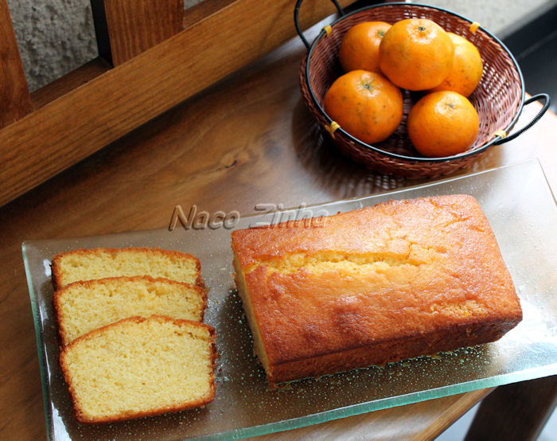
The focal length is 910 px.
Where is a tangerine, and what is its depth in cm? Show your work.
Position in the image: (364, 105)
Edge pixels: (329, 88), (399, 122)
Size in the image = √((399 - 329)² + (122 - 88)²) = 78 px
True size ≈ 6.3 cm
Depth = focal length × true size / size in the image = 910 × 6.3 / 78 = 73.5 cm
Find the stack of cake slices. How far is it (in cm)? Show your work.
Position in the image: (133, 332)
Edge pixels: (101, 249), (163, 411)
Size in the image = √((163 - 101)² + (411 - 249)²) = 173 px
True size ≈ 12.1 cm
Depth = focal length × true size / size in the image = 910 × 12.1 / 173 = 63.6 cm
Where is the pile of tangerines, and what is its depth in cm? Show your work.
Position in the image: (410, 71)
Edge pixels: (341, 64), (475, 109)
Size in the image = √((475 - 341)² + (109 - 64)²) = 141 px
True size ≈ 11.4 cm
Depth = focal length × true size / size in the image = 910 × 11.4 / 141 = 73.6 cm
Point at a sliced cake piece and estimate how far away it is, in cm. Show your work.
Position in the image: (139, 368)
Edge pixels: (66, 380), (214, 357)
Size in the image = √((214 - 66)² + (380 - 357)²) = 150 px
True size ≈ 10.2 cm
Depth = focal length × true size / size in the image = 910 × 10.2 / 150 = 61.9 cm
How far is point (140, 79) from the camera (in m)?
0.718
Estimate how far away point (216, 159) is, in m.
0.776
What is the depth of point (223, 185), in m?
0.758
